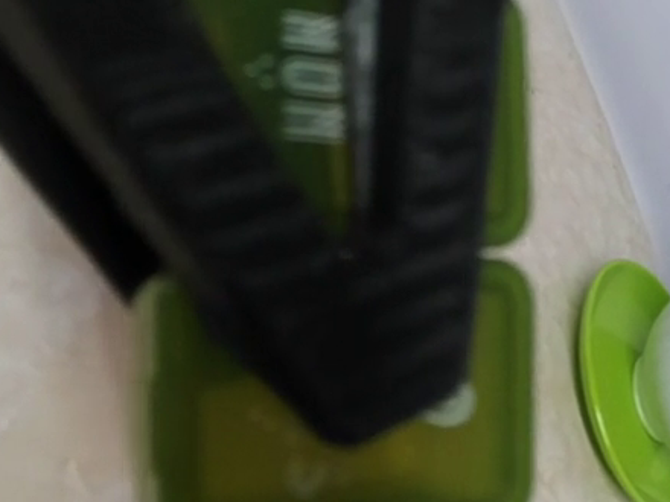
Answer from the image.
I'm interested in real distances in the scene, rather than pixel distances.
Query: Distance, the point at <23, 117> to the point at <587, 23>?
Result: 22.8 inches
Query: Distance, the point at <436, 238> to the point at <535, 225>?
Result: 14.7 inches
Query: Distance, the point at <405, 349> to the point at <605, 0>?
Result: 22.7 inches
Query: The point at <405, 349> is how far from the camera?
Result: 2.5 inches
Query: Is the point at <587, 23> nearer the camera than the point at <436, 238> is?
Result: No
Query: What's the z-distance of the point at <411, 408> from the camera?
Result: 2.5 inches
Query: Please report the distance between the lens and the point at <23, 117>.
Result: 2.9 inches
